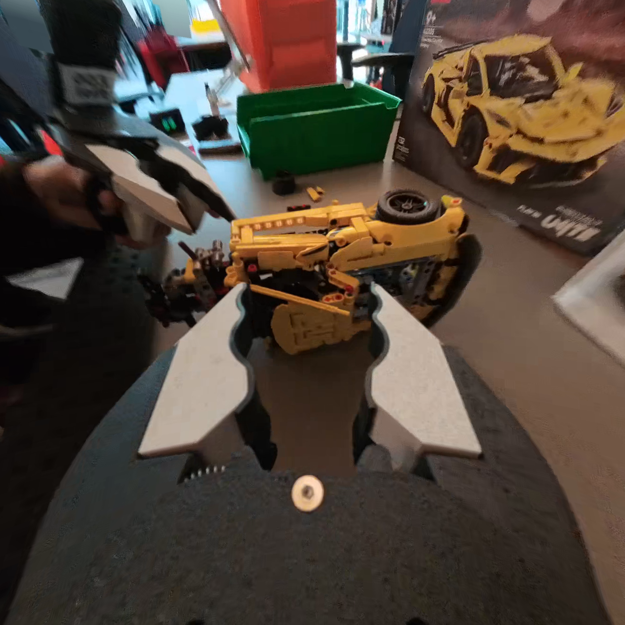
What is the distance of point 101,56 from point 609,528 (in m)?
0.487

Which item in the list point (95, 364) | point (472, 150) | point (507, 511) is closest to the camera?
point (507, 511)

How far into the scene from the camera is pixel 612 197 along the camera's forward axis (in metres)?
0.290

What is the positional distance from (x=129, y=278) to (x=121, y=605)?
0.351 m

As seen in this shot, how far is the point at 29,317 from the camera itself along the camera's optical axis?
0.938 feet

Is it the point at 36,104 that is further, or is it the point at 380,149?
the point at 36,104

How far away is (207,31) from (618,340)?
366.6 cm

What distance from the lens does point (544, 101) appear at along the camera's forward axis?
12.35 inches

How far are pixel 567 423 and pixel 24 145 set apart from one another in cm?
431.8

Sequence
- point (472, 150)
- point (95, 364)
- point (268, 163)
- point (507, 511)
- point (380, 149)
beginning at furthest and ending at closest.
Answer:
point (380, 149), point (268, 163), point (472, 150), point (95, 364), point (507, 511)

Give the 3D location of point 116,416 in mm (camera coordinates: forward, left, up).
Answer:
(68, 51, -27)

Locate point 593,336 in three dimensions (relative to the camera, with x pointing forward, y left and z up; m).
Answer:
(0.254, -0.273, -0.024)

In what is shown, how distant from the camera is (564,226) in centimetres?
33.6

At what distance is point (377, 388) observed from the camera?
7.5 centimetres

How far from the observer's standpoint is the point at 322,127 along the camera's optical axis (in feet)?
1.550

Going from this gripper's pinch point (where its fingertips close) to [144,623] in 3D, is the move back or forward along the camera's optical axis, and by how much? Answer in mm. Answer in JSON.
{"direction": "back", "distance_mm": 116}

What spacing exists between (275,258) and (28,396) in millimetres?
244

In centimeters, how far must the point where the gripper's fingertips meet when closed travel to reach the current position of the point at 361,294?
6.4

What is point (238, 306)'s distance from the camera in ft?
0.366

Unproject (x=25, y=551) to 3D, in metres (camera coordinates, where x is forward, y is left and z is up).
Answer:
(0.156, 0.171, -0.142)

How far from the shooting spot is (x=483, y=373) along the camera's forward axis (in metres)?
0.237

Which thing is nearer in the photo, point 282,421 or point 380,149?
point 282,421

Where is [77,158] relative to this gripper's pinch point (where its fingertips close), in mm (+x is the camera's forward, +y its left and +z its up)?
(34, 166, 94)

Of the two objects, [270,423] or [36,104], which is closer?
[270,423]

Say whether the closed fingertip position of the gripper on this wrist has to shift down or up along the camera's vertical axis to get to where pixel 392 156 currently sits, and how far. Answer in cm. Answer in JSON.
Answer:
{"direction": "up", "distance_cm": 31.4}

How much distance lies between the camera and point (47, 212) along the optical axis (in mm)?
250

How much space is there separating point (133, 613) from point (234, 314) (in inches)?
3.20
